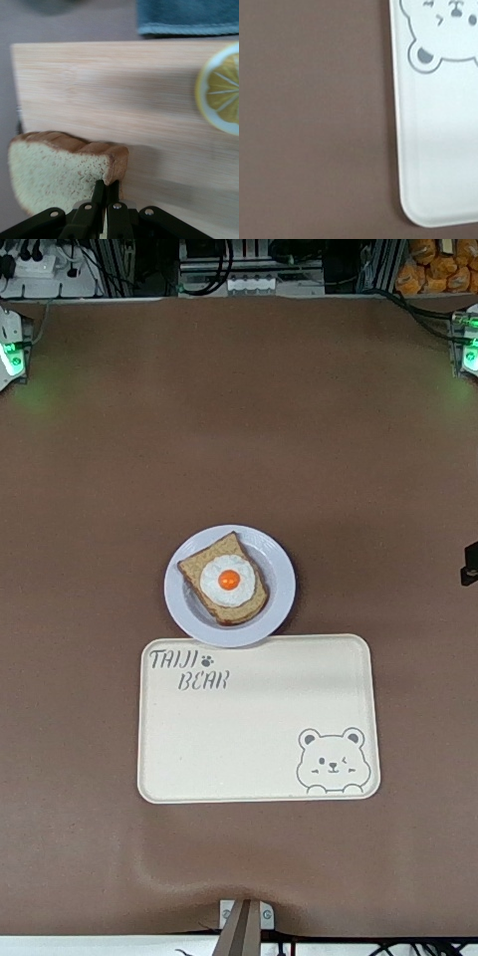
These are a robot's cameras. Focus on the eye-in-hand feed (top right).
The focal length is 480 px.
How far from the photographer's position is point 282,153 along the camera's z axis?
18.09 inches

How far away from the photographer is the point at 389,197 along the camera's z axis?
47.9 cm

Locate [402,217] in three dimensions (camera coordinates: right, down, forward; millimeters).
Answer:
(45, 100, 481)

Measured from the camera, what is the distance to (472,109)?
493 mm

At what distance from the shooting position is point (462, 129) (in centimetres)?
49.1

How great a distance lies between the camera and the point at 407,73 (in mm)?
480

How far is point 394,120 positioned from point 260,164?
13.6 cm

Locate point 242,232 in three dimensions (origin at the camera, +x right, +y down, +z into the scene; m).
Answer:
(-0.109, 0.106, 0.452)

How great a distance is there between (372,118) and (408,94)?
0.043 m

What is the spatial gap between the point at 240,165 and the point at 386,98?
152mm

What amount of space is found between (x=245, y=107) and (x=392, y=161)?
0.485ft

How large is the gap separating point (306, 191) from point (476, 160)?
179mm

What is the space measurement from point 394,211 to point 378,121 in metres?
0.092

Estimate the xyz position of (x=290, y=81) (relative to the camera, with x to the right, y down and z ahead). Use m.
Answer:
(-0.062, -0.033, 0.461)

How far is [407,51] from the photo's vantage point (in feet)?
1.575

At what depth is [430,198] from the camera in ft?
1.590

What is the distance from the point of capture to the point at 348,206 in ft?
1.545

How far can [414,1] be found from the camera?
18.96 inches
